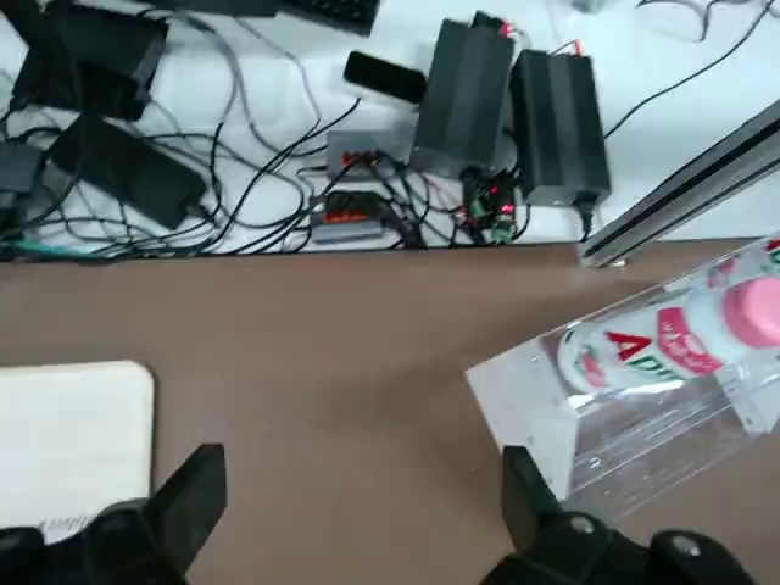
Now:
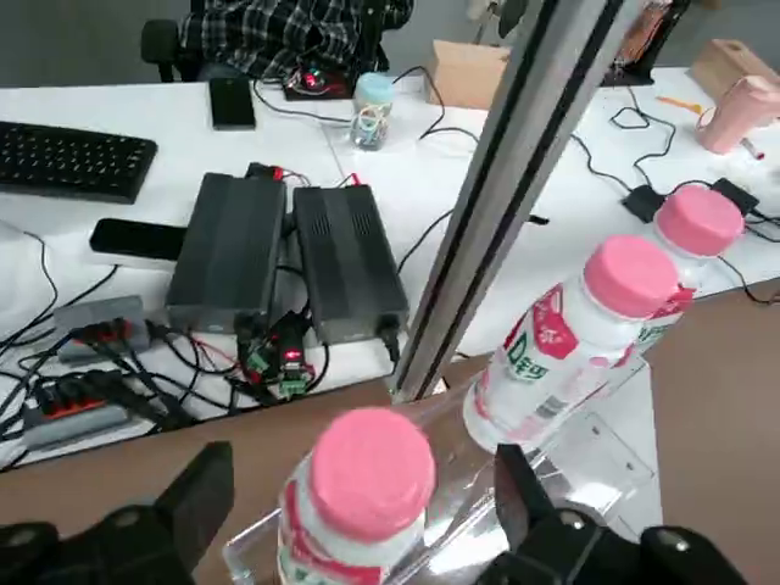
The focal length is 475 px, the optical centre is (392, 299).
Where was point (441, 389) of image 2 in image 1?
[621, 262]
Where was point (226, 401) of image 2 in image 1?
[449, 235]
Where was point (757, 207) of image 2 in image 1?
out of view
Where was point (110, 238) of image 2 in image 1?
[360, 72]
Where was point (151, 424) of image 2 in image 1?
[396, 240]
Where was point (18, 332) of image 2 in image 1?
[292, 145]
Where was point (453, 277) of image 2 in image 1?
[714, 180]
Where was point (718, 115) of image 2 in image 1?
out of view
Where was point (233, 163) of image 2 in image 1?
[454, 8]
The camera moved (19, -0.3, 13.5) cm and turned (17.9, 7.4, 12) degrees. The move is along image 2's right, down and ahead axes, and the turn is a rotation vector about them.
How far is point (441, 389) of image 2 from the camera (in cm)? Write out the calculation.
Match in image 1: (621, 262)
Lens distortion: small
Corrected for the turn = (621, 262) rotated by (-17.9, -7.4, -12) degrees = (555, 370)
Parallax in x = 555 - 441 = 114 px
Pixels from centre = 555 - 392 = 163 px
Depth = (focal length * move right - pixels from centre * move ahead) / parallax = (475 * 19 - 163 * 13.5) / 114 = (9025 - 2200.5) / 114 = 6824.5 / 114 = 59.9 cm
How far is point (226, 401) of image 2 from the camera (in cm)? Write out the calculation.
Match in image 1: (449, 235)
Lens distortion: small
Corrected for the turn = (449, 235) rotated by (-17.9, -7.4, -12) degrees = (389, 380)
Parallax in x = 389 - 226 = 163 px
Pixels from centre = 389 - 392 = -3 px
Depth = (focal length * move right - pixels from centre * move ahead) / parallax = (475 * 19 - (-3) * 13.5) / 163 = (9025 - (-40.5)) / 163 = 9065.5 / 163 = 55.6 cm
